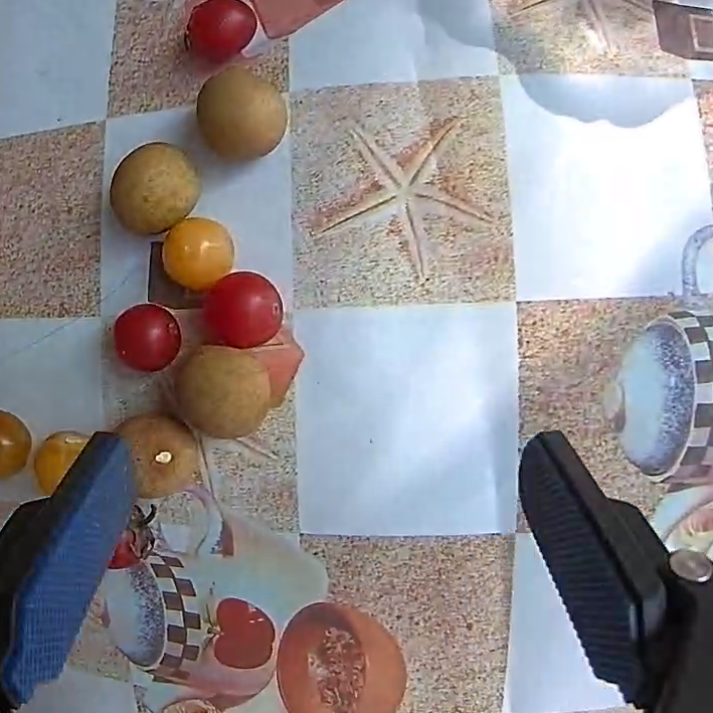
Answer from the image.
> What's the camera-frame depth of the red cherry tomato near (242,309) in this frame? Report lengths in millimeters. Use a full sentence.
Looking through the camera, the red cherry tomato near (242,309) is about 163 mm away.
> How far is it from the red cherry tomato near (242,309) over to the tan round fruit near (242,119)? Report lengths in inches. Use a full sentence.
The segment joining the red cherry tomato near (242,309) and the tan round fruit near (242,119) has a length of 2 in.
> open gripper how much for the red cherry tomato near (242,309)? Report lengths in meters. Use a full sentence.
The real width of the red cherry tomato near (242,309) is roughly 0.02 m.
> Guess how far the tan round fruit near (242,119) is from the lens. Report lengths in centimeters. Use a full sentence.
Along the camera's viewing axis, the tan round fruit near (242,119) is 16 cm out.
